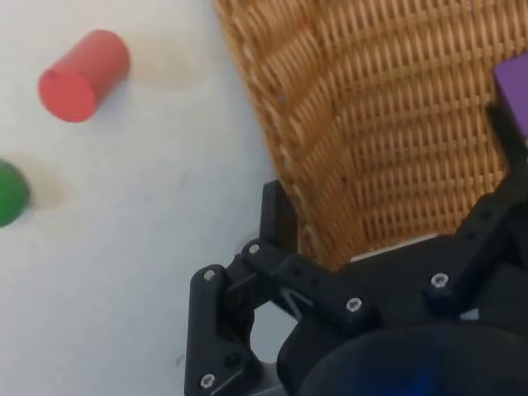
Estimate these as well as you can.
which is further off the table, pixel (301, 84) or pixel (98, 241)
Pixel (301, 84).
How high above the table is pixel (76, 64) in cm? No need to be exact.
5 centimetres.
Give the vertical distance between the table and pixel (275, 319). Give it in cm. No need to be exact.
0 centimetres.
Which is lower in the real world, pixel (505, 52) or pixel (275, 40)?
Pixel (505, 52).
